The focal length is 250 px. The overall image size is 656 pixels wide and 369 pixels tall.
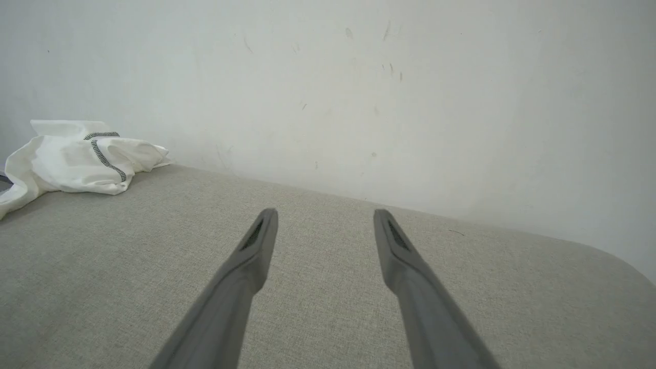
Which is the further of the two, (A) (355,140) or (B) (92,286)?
(A) (355,140)

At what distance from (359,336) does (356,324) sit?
0.01 metres

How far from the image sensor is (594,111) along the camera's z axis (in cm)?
37.8

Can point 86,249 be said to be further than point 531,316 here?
Yes

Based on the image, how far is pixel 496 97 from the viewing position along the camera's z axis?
40.9 cm

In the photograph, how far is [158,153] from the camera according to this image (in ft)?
1.54

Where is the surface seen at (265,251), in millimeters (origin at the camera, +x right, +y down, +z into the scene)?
(-21, 24, 90)

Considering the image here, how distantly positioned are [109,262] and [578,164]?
27.86 inches

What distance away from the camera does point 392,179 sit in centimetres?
53.8

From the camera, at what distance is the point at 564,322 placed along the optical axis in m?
0.25

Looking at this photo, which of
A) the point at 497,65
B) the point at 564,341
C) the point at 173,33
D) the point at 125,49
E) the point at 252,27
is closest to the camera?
the point at 564,341

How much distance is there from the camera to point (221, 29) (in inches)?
18.97

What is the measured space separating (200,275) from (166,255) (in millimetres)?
57

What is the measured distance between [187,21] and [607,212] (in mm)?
890

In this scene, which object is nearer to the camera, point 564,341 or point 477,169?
point 564,341

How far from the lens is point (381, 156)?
0.52 m

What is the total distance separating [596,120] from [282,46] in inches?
21.43

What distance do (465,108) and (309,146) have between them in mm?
308

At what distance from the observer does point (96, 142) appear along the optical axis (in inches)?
15.70

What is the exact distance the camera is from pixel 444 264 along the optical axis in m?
0.31

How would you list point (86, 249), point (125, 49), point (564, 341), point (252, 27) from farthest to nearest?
1. point (125, 49)
2. point (252, 27)
3. point (86, 249)
4. point (564, 341)

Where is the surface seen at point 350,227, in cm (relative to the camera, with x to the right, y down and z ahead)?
(3.5, 6.2, 36.3)

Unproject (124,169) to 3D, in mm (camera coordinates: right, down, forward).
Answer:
(-348, -26, 428)
